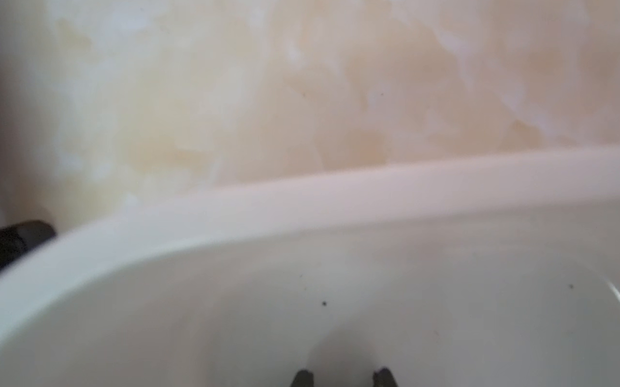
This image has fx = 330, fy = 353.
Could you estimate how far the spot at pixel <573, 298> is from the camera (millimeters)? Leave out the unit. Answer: 89
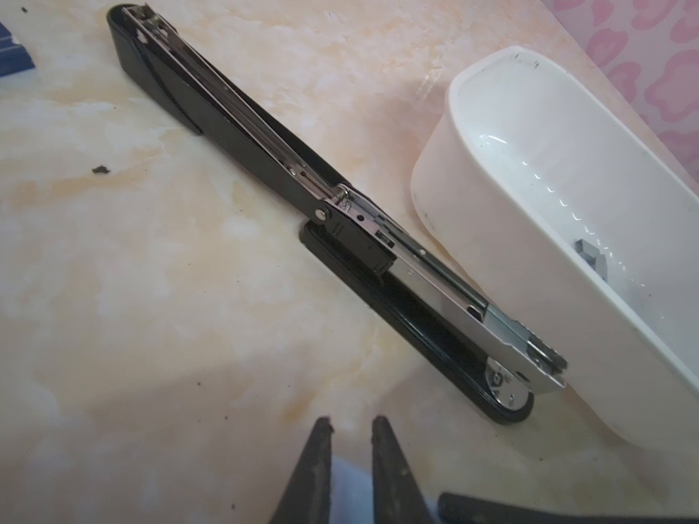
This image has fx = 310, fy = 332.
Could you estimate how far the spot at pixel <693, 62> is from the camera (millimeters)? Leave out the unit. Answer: 441
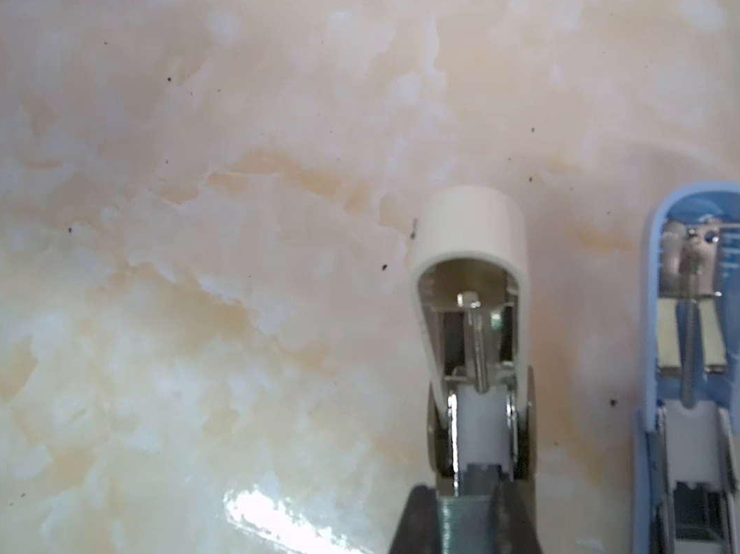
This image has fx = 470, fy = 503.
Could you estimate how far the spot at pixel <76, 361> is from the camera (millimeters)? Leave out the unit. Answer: 179
